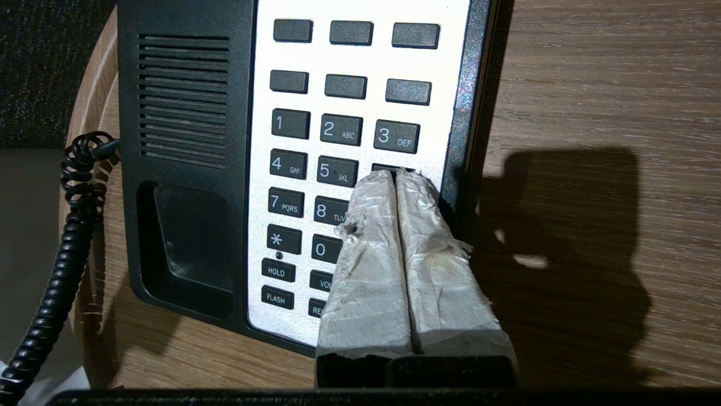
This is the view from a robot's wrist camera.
> At what distance from the camera does the keys at 337,171 appear? I need it in cm. Just the number.
13.3
> Quick one: depth of point 666,161? I need it in cm. Just the number.
13.0
> Check: point 567,225 nearer than 22 centimetres to camera? (Y/N)
Y
> how far away is point 463,160 from the camera in this shot
I need it in cm. Just the number.
11.8
> Out of point 383,343 and point 663,312, which one is the farther away?
point 663,312
